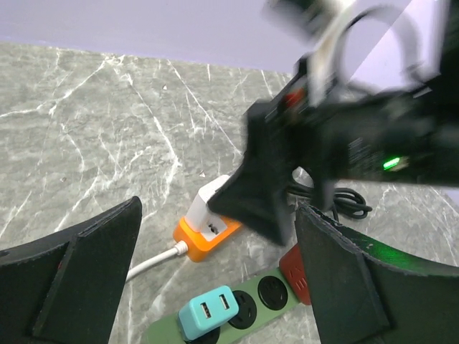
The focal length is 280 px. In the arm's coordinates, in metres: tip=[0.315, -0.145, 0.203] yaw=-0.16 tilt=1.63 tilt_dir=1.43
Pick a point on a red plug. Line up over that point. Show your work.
Red plug: at (290, 263)
Going straight down, the gripper lands at: (153, 311)
Gap right in the picture ≈ 0.129 m
Gap up in the picture ≈ 0.048 m
Picture right, in the arm's axes = (cos(yaw), sin(yaw)) = (cos(-0.16), sin(-0.16)) = (0.987, -0.159)
Picture up, in the arm's axes = (-sin(yaw), cos(yaw)) = (0.159, 0.987)
Move = gap right × picture right + gap up × picture up = 0.129 × (0.987, -0.159) + 0.048 × (0.159, 0.987) = (0.135, 0.027) m
Goal = tip + move = (0.315, -0.145) + (0.135, 0.027) = (0.450, -0.118) m
Distance to move = √(0.135² + 0.027²) = 0.138 m
Lined up already (within 0.02 m)? 0.138 ≥ 0.02, so no
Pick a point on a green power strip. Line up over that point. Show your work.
Green power strip: at (163, 331)
Going straight down, the gripper lands at: (153, 311)
Gap right in the picture ≈ 0.008 m
Gap up in the picture ≈ -0.024 m
Picture right, in the arm's axes = (cos(yaw), sin(yaw)) = (cos(-0.16), sin(-0.16)) = (0.987, -0.159)
Picture up, in the arm's axes = (-sin(yaw), cos(yaw)) = (0.159, 0.987)
Move = gap right × picture right + gap up × picture up = 0.008 × (0.987, -0.159) + (-0.024) × (0.159, 0.987) = (0.004, -0.025) m
Goal = tip + move = (0.315, -0.145) + (0.004, -0.025) = (0.319, -0.170) m
Distance to move = √(0.004² + (-0.025)²) = 0.025 m
Lined up already (within 0.02 m)? 0.025 ≥ 0.02, so no
